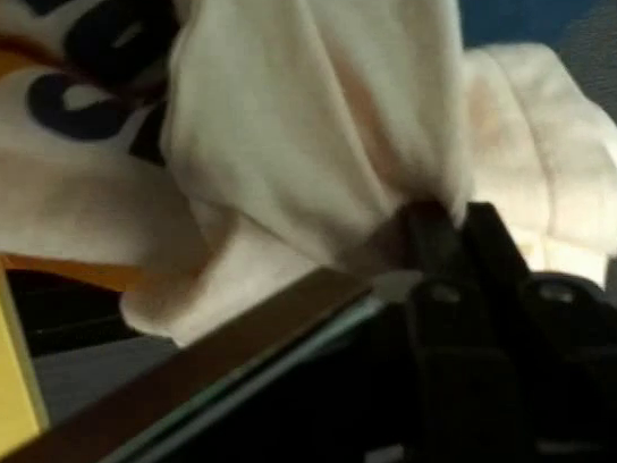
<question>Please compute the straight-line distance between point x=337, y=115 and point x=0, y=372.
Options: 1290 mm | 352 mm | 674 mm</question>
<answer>352 mm</answer>
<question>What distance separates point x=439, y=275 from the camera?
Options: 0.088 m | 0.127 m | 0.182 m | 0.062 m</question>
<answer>0.127 m</answer>
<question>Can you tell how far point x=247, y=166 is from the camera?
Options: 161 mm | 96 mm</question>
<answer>161 mm</answer>
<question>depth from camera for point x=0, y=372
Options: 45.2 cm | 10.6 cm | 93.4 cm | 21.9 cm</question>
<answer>45.2 cm</answer>
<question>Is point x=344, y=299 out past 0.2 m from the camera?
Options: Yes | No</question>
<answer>No</answer>
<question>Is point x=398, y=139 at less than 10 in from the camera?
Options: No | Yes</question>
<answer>Yes</answer>
